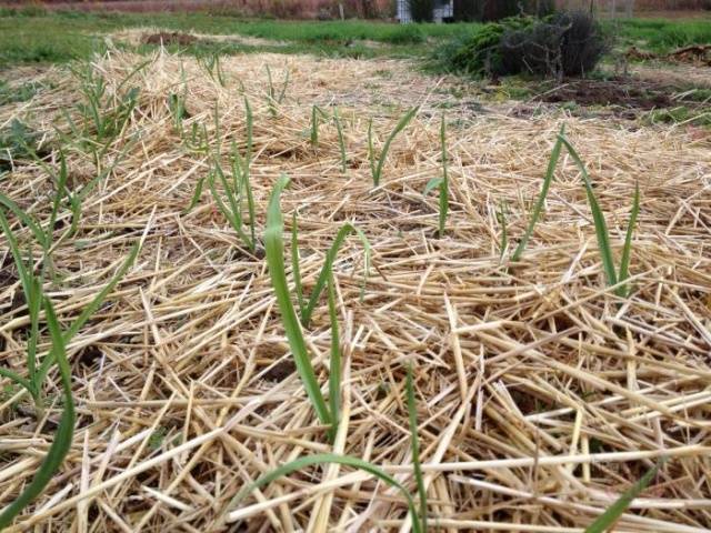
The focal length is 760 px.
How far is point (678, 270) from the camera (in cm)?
61.1
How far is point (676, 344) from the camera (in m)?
0.563
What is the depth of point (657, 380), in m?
0.551
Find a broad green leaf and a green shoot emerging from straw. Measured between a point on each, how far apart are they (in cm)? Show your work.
Broad green leaf: at (287, 304), depth ≈ 51.9 cm
Green shoot emerging from straw: at (291, 314), depth ≈ 51.9 cm
Gap across the image ≈ 0.7 cm
Depth gap = 51.9 − 51.9 = 0.0 cm
Distance = √(gap across the image² + depth gap²) = √(0.7² + 0.0²) = 0.7 cm
